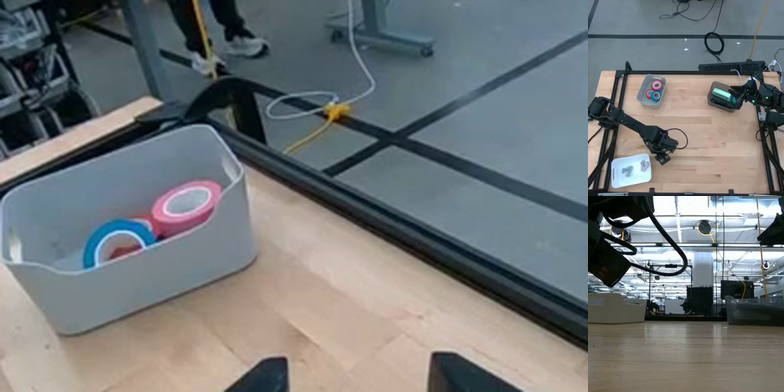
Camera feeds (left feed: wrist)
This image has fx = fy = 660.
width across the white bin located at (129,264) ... 18.2 cm
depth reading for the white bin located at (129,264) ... 50.3 cm
